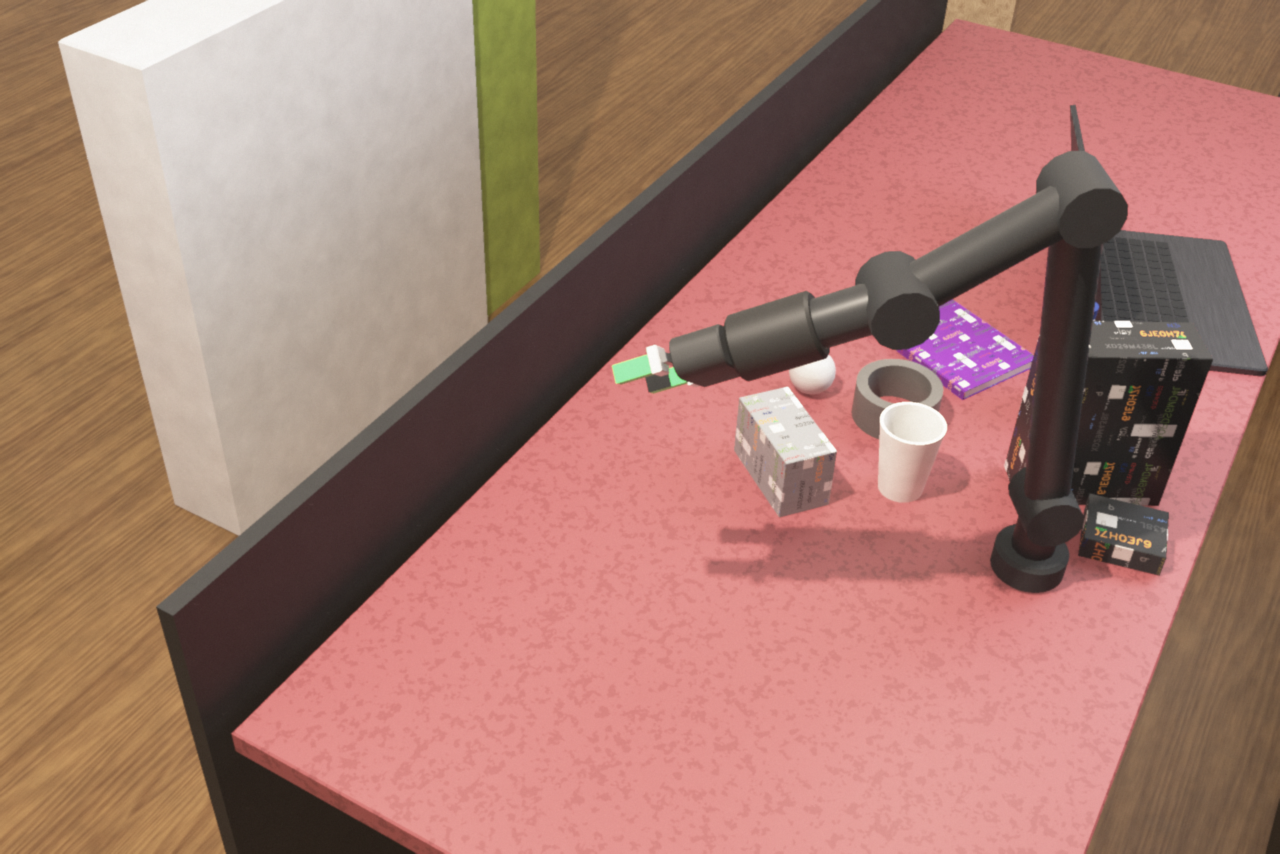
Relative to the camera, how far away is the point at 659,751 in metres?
1.279

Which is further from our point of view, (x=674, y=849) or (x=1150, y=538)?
(x=1150, y=538)

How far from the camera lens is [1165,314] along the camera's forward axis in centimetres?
183.5

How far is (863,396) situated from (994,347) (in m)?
0.246

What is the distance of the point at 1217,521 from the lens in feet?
9.333

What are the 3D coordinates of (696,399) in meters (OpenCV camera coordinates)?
(0.069, -0.034, 1.684)

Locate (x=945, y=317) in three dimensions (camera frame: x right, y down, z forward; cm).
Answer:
(40.2, -14.4, 181.1)

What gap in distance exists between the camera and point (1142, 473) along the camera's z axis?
60.16 inches

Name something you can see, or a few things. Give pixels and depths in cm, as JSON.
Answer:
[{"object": "ball", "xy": [814, 376], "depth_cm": 166.0}, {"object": "book", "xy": [969, 353], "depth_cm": 175.1}]

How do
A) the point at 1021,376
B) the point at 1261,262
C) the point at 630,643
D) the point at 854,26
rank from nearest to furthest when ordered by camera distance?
the point at 630,643, the point at 1021,376, the point at 1261,262, the point at 854,26

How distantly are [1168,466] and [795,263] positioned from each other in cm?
60.9

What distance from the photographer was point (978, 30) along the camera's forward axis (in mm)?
2554

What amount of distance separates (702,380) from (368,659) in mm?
438

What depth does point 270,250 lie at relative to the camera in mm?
2492

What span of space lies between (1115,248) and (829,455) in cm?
72.0

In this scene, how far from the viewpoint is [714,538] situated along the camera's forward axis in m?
1.498

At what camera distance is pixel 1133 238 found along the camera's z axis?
198.2 cm

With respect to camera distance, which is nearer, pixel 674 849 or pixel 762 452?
pixel 674 849
